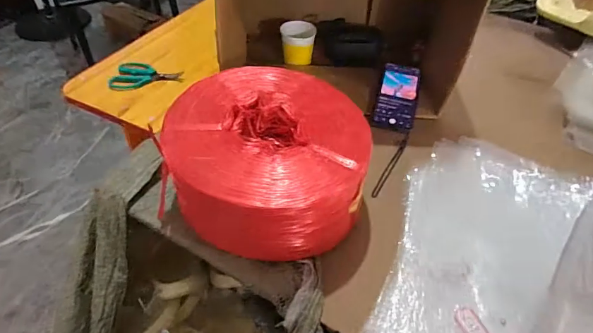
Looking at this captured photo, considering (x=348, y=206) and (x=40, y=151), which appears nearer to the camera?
(x=348, y=206)

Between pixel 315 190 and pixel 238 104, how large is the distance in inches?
6.93

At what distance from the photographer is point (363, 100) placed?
0.765 m

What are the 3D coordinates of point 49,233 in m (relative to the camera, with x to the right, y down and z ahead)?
(-0.872, 0.238, 1.412)

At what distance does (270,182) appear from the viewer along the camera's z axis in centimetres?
49.0

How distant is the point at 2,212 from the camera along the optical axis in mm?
1446

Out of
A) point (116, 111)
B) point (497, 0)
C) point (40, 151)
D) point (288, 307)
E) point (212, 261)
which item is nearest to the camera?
point (288, 307)

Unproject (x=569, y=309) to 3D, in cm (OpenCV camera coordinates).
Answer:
(20.4, 10.7, 29.9)

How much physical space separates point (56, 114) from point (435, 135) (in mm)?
1928

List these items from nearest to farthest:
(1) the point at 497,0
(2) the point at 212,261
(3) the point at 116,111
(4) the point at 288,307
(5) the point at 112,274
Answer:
(4) the point at 288,307
(2) the point at 212,261
(5) the point at 112,274
(3) the point at 116,111
(1) the point at 497,0

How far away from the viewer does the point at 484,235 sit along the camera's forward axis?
0.535 meters

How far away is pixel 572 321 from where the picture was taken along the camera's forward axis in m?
0.298

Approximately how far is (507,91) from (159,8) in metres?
2.364

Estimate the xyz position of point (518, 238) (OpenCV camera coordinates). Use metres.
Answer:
(0.296, 0.096, 0.534)

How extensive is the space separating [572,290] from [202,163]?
1.270 ft

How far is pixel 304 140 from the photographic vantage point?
0.523 metres

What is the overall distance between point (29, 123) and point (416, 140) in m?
1.834

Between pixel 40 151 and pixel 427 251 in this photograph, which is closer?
pixel 427 251

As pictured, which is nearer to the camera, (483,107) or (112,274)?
(112,274)

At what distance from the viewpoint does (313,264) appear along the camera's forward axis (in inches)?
20.37

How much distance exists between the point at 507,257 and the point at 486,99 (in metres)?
0.427

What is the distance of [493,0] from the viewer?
3.998 feet

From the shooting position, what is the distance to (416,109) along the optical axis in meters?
0.741
